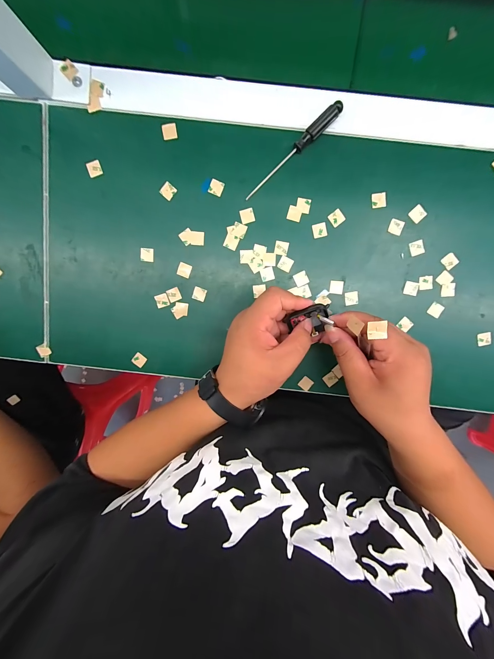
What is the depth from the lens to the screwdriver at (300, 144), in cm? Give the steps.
Edge pixels: (246, 199), (342, 103)
Actual size across the line of sight ≈ 14.8 cm
Size in pixels = √((342 - 246)² + (199 - 103)²) = 136 px
Focal length ≈ 250 px
Distance from the camera = focal length × actual size / size in pixels = 250 × 14.8 / 136 = 27.2 cm
